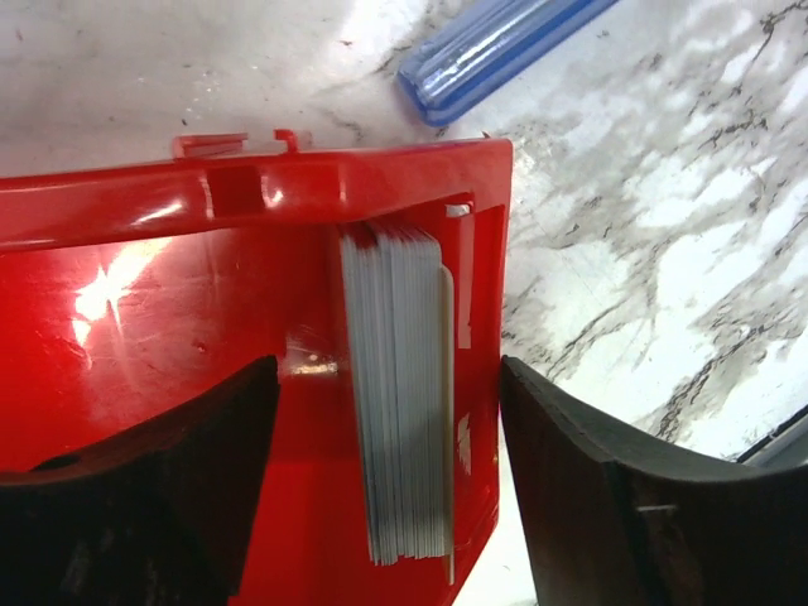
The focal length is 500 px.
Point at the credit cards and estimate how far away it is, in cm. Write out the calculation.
Position in the image: (404, 405)
Edges: (354, 401), (452, 401)
Apparent size = 452 - 354 = 98 px
Real size ≈ 2.2 cm
Depth = focal length × real size / apparent size = 500 × 2.2 / 98 = 11.2 cm
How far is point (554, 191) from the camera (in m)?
0.157
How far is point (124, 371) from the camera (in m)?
0.158
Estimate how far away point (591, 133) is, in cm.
15.2
